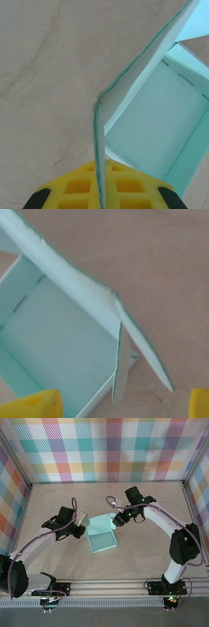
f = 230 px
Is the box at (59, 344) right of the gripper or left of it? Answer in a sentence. To line up with the box at (59, 344), the gripper must shift left.
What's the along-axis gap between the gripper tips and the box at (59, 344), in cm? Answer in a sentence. Moving straight along its axis, the tool tip reaches the level of the box at (59, 344) after 14.7cm.
